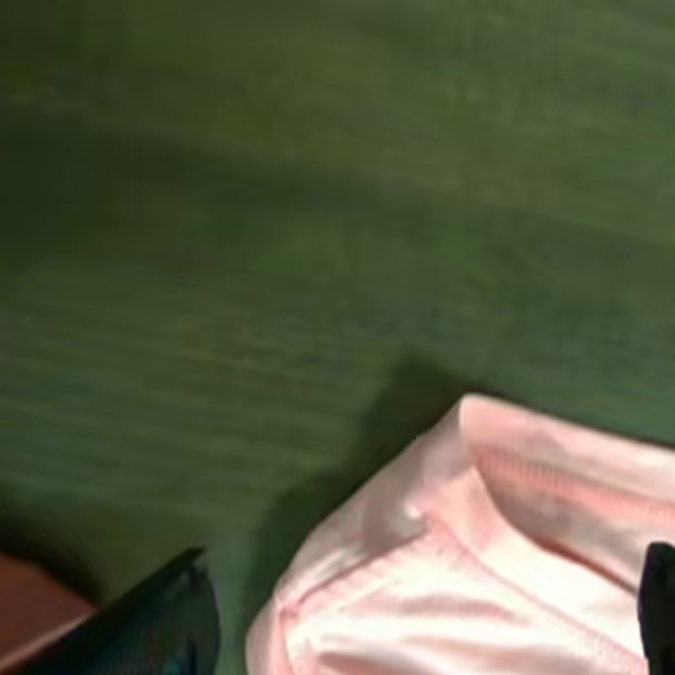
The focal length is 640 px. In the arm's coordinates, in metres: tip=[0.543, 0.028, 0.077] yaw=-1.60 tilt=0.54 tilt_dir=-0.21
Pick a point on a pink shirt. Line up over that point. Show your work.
Pink shirt: pixel (456, 599)
Going straight down, the gripper lands at: (399, 500)
Gap right in the picture: about 0.017 m
Gap up in the picture: about -0.028 m
Picture right, in the arm's axes = (cos(yaw), sin(yaw)) = (cos(-1.60), sin(-1.60)) = (-0.029, -1.000)
Picture up, in the arm's axes = (-sin(yaw), cos(yaw)) = (1.000, -0.029)
Move = gap right * picture right + gap up * picture up = 0.017 * (-0.029, -1.000) + (-0.028) * (1.000, -0.029) = (-0.028, -0.016) m
Goal = tip + move = (0.543, 0.028) + (-0.028, -0.016) = (0.515, 0.012) m
Length of the move = sqrt((-0.028)^2 + (-0.016)^2) = 0.032 m
Lined up before the move (within 0.02 m)? 0.032 >= 0.02, so no
